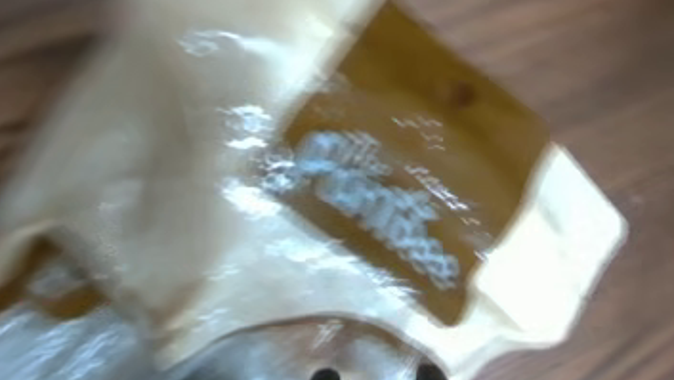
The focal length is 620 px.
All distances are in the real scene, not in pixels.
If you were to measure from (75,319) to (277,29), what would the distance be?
3.34 inches

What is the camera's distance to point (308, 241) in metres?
0.17

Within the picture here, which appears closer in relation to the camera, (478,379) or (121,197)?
(121,197)

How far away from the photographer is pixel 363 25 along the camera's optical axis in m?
0.16

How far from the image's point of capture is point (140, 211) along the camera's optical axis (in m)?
0.15

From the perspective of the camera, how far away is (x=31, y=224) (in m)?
0.15

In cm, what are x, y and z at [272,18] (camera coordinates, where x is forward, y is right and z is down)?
(15.4, -1.6, -4.3)

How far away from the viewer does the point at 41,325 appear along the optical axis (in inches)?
5.81

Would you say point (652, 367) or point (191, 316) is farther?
point (652, 367)

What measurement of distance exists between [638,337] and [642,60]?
0.10 metres

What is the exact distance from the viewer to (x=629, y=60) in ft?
0.61

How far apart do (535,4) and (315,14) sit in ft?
0.21

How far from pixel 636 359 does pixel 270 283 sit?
13.9cm

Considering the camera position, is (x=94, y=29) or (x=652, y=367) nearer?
(x=94, y=29)

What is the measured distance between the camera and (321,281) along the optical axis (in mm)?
169

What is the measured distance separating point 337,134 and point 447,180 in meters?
0.04

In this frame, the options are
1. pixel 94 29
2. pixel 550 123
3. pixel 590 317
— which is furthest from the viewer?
pixel 590 317

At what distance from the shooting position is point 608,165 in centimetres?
19.2

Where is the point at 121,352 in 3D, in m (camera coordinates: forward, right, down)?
(0.154, -0.052, 0.039)

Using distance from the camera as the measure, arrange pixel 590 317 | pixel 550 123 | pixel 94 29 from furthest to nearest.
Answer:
pixel 590 317, pixel 550 123, pixel 94 29

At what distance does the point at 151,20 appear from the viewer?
149 mm

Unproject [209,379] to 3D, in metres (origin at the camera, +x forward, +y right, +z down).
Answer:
(0.162, -0.033, 0.049)
